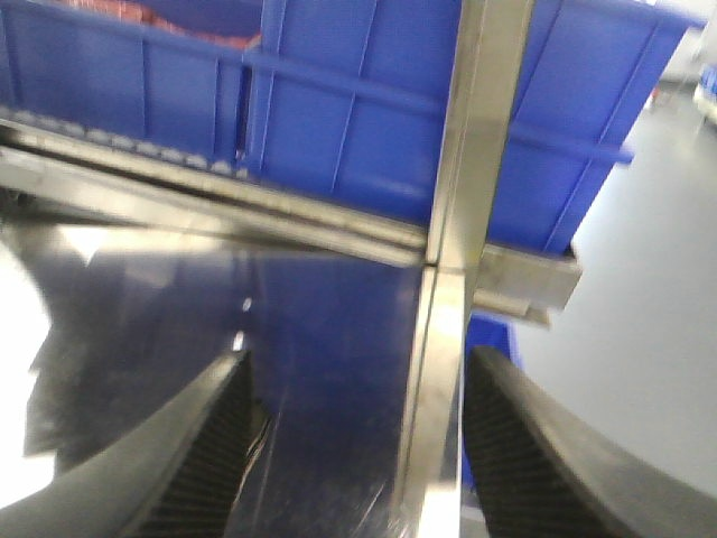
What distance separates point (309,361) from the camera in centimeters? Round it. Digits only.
51

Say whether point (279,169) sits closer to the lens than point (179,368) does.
No

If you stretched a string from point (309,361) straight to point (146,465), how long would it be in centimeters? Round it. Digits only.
45

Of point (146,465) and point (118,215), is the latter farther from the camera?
Yes

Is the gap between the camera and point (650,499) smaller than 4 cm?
No

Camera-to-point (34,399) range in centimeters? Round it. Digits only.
45

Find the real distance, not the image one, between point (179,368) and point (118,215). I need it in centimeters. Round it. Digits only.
30

